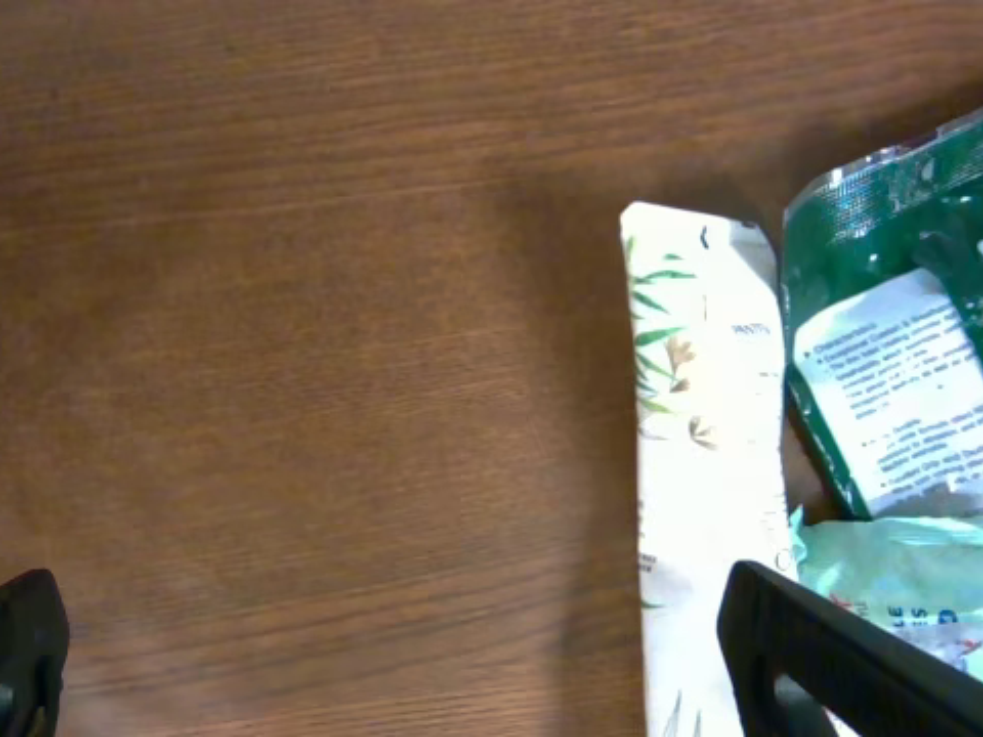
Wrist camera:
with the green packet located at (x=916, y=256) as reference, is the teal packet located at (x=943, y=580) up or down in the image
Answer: down
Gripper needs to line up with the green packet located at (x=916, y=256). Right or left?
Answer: right
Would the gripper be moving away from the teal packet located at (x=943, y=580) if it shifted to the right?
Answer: No.
